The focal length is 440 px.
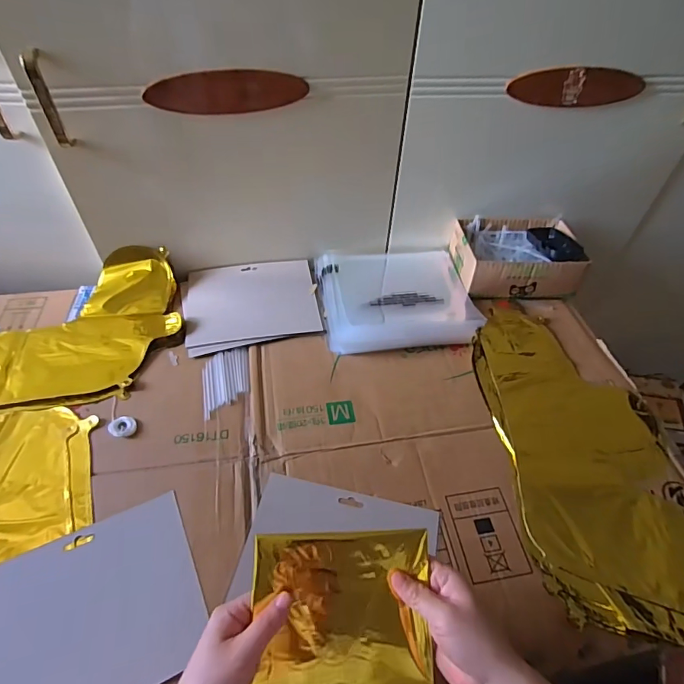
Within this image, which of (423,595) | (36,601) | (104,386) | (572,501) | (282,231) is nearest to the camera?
(423,595)

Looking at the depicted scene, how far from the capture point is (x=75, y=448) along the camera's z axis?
52.2 cm

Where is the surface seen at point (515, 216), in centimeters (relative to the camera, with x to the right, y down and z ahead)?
(31.4, -22.7, 80.1)

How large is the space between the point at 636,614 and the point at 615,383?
292 mm

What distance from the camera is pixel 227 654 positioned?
1.098 feet

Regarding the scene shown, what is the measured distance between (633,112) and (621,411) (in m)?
0.457

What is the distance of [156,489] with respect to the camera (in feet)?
1.637

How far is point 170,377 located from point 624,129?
2.556 feet

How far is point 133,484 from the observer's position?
1.643 feet

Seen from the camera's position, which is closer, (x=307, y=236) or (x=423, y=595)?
(x=423, y=595)

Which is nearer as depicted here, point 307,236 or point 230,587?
point 230,587

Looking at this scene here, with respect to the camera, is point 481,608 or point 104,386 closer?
point 481,608

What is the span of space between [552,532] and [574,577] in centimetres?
4.5

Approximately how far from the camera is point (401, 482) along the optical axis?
1.686 ft

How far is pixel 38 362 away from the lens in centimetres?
59.6

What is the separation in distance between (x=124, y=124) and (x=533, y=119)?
60.7cm

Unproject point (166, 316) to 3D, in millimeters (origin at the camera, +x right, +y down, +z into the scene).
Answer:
(-257, -38, 651)

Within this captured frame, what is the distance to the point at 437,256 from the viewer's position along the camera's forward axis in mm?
788

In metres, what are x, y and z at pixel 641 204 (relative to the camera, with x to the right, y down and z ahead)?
(0.520, -0.239, 0.771)

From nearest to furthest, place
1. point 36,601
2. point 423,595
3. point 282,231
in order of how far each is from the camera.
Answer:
point 423,595
point 36,601
point 282,231

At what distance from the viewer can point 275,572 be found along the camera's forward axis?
1.222ft

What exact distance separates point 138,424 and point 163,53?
19.15 inches

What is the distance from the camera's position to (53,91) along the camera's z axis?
49.6cm
